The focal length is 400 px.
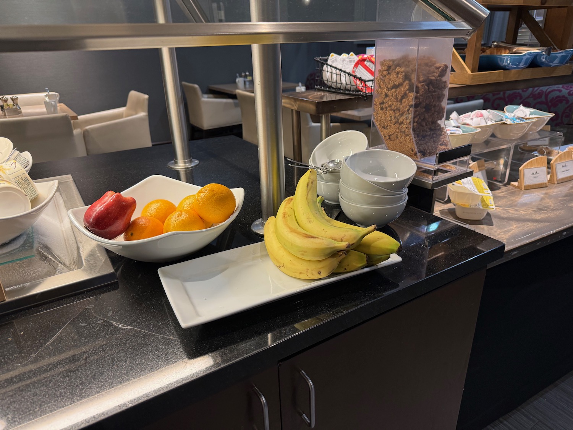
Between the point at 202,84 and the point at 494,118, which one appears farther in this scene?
the point at 202,84

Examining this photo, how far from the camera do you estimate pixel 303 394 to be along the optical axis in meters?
0.55

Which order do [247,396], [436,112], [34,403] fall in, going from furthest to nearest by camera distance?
1. [436,112]
2. [247,396]
3. [34,403]

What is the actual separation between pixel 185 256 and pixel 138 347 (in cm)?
19

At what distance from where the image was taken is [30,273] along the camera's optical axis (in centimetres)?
58

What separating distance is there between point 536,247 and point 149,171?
3.27 feet

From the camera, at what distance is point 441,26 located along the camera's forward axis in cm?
58

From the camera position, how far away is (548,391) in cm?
129

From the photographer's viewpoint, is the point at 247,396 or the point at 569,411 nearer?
the point at 247,396

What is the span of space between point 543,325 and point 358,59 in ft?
3.33

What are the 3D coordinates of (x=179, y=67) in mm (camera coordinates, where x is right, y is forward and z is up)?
(-1162, 4336, 1603)

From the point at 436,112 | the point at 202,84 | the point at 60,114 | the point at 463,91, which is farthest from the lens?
the point at 202,84

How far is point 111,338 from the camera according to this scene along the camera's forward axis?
0.48 m

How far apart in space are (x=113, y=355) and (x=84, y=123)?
340cm

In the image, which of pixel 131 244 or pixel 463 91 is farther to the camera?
pixel 463 91

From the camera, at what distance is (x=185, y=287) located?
54 cm

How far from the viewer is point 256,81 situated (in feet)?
2.00

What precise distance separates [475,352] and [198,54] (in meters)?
4.19

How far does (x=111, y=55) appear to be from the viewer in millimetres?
3939

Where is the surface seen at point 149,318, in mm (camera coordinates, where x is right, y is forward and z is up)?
(-176, 515, -134)

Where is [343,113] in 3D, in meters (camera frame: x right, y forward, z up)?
(0.37, 2.60, 0.66)

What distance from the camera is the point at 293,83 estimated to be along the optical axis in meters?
4.89

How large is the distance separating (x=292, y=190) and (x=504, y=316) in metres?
0.63
